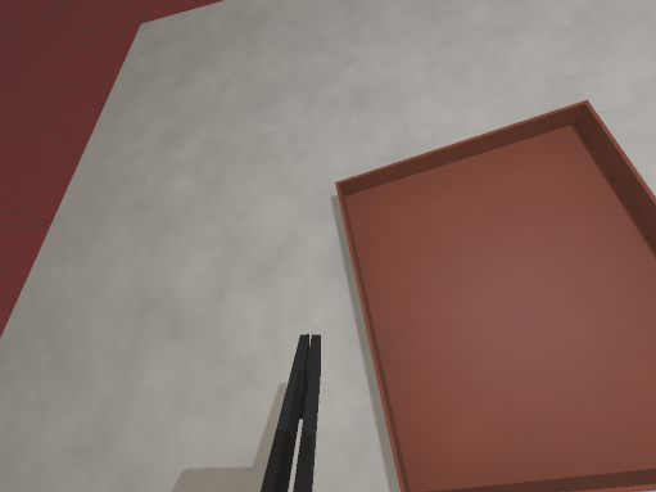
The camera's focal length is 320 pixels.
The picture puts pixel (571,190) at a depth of 25.4 cm.
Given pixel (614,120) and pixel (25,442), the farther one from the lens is pixel (25,442).
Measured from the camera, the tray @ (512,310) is 23.7 cm away.
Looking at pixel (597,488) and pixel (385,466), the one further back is pixel (385,466).
